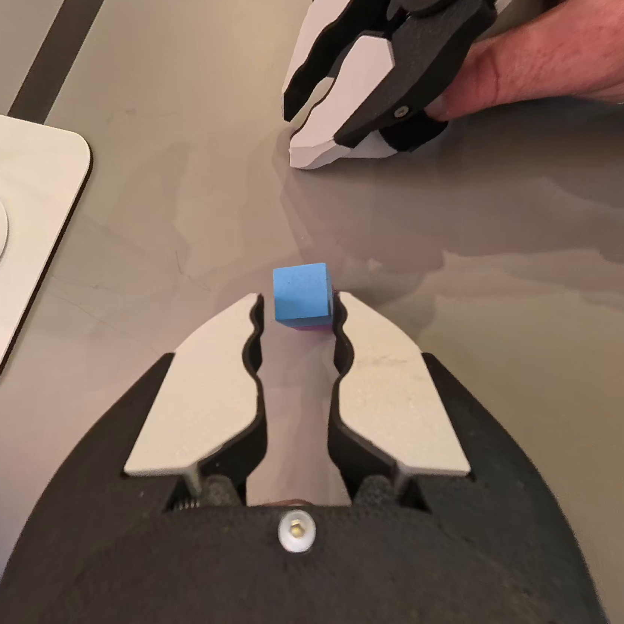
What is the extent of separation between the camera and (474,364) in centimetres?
16.7

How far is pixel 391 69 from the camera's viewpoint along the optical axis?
124mm

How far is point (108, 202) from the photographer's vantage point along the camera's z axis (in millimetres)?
229

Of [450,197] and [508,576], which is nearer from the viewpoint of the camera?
[508,576]

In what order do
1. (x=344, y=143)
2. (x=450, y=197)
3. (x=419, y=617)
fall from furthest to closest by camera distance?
(x=450, y=197) > (x=344, y=143) > (x=419, y=617)

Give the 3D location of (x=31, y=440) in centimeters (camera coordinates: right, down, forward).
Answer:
(-20.3, 9.2, 20.3)

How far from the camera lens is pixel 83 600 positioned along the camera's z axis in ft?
0.13

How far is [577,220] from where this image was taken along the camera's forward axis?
172 mm

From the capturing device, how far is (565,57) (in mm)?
122

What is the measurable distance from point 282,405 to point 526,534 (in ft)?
0.46

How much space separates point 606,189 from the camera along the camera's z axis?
0.17m

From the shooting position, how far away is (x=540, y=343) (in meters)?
0.16

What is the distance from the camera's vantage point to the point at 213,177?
217mm

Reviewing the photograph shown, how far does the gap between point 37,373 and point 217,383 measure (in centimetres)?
22.4

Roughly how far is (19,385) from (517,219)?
1.158ft

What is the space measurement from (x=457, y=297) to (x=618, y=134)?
123 mm

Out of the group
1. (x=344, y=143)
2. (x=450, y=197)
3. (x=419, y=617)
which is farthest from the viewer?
(x=450, y=197)

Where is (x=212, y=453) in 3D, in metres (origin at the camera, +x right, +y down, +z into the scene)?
(-0.022, 0.031, 0.062)

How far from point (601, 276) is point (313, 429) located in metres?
0.17

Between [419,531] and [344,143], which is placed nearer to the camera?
[419,531]

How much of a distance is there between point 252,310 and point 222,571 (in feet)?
0.26

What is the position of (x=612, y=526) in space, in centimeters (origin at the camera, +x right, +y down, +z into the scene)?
(14.0, 10.1, 14.4)

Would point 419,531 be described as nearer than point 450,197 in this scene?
Yes
